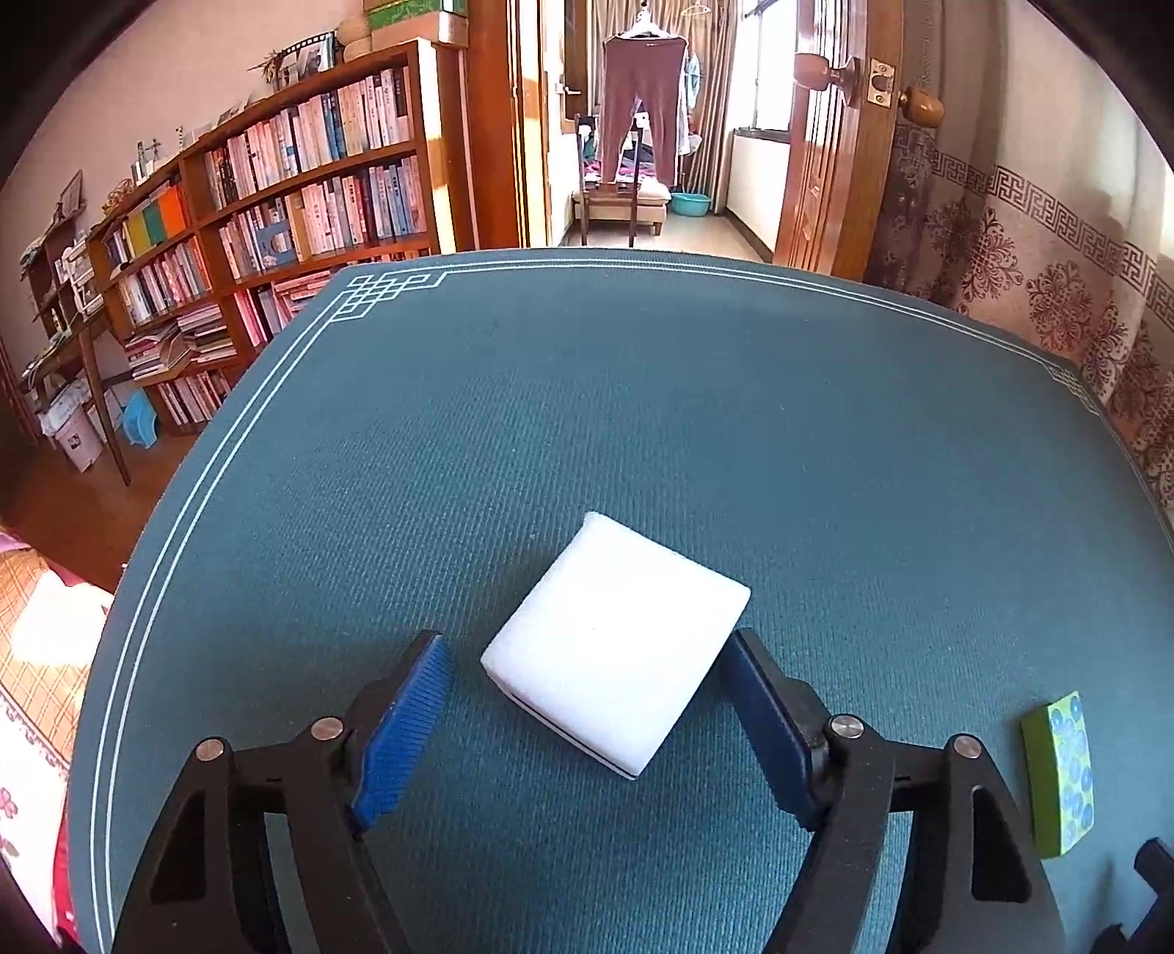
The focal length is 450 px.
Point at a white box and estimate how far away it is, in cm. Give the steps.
Location: (617, 646)
Opposite edges: (536, 584), (697, 691)
Span in the image = sqrt((697 - 536)^2 + (691 - 584)^2) = 193 px
Real span: about 4.4 cm
Distance = focal length * real span / span in the image = 450 * 4.4 / 193 = 10.3 cm
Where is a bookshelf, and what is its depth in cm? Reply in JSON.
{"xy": [294, 191], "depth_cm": 75.3}
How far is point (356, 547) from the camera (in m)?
0.144
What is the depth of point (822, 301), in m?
0.256
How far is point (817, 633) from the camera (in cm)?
12.4
